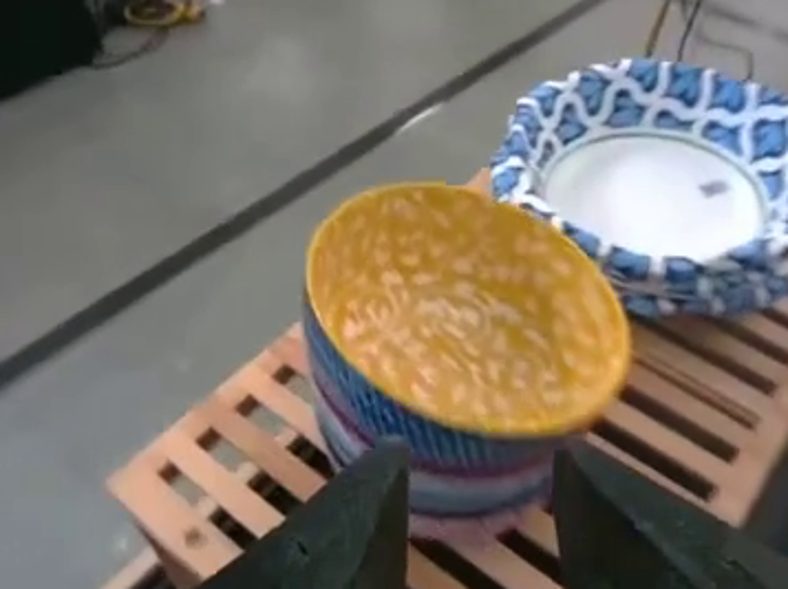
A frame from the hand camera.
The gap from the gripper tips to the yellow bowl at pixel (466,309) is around twenty centimetres.
